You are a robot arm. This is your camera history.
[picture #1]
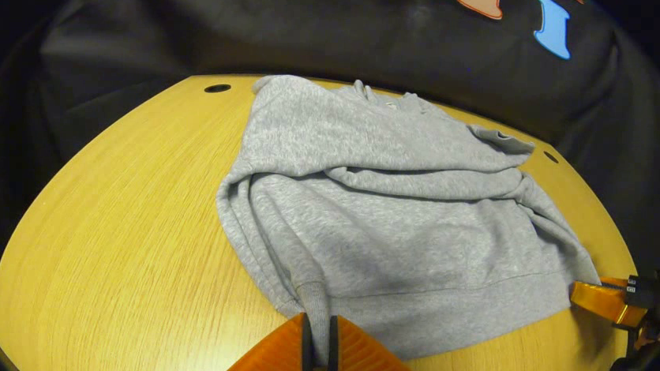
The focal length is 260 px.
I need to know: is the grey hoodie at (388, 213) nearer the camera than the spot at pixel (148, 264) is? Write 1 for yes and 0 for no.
0
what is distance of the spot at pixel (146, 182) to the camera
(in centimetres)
I'd say 20.0 cm.
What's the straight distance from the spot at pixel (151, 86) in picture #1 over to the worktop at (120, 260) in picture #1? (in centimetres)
Straight line: 54.9 cm.
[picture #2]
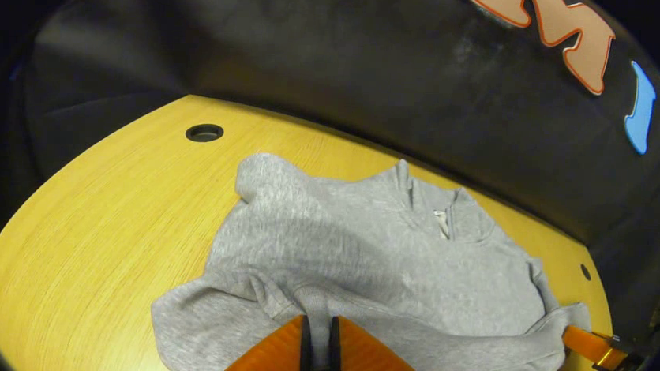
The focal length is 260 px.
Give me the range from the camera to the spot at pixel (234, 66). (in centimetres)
34.0 cm.
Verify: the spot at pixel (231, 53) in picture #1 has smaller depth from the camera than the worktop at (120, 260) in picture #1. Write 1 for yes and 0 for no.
0
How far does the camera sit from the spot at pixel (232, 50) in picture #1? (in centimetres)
Somewhere near 46.1 cm.
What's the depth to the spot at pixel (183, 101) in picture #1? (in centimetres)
That's 36.8 cm.
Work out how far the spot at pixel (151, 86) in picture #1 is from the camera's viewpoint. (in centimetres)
Close to 45.9 cm.
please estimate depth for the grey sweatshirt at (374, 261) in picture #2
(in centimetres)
Depth: 18.1 cm.
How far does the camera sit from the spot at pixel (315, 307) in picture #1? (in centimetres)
Roughly 12.2 cm from the viewpoint.
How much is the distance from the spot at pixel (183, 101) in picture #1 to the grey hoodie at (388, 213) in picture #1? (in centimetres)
About 39.8 cm, straight-line.
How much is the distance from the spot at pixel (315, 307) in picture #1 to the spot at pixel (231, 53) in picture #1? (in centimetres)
My estimate is 58.4 cm.
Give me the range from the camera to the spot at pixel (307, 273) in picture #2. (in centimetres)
Approximately 15.6 cm.
